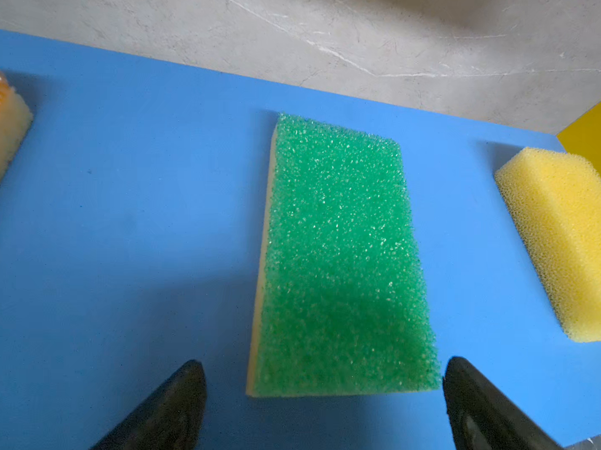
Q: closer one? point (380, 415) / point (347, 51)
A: Point (380, 415).
